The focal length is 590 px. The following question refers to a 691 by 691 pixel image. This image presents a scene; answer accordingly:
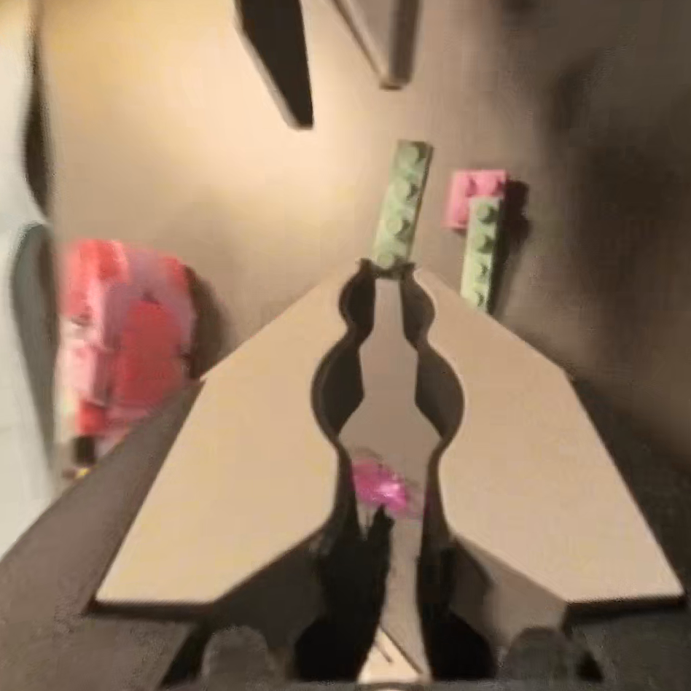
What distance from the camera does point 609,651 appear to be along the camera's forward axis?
5.9cm

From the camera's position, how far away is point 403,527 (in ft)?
0.543

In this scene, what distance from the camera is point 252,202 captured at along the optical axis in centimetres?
21.5

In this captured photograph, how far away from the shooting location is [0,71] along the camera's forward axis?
1.049 ft

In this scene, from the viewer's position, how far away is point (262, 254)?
0.208 m

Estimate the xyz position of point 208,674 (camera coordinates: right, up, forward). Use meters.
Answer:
(-0.013, -0.033, 0.061)

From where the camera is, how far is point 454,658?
153 mm

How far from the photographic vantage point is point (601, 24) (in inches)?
5.99

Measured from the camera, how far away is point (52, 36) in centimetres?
30.6

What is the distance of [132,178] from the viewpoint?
0.254 m
